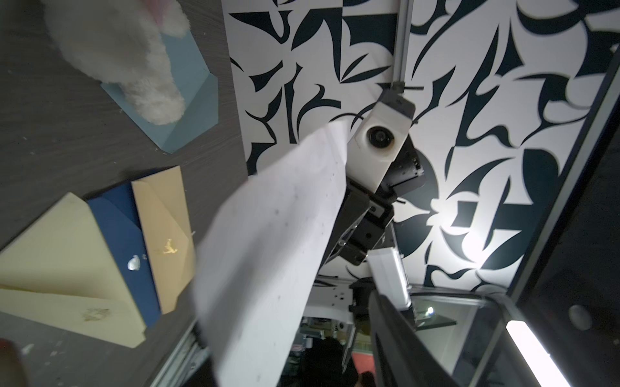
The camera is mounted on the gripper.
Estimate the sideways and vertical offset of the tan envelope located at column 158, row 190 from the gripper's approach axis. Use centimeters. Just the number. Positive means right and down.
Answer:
[-26.0, 7.8]
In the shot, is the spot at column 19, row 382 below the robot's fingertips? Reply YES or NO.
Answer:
YES
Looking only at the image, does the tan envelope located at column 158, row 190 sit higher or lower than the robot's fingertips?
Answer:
higher
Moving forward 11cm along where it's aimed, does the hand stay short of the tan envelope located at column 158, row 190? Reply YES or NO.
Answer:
YES
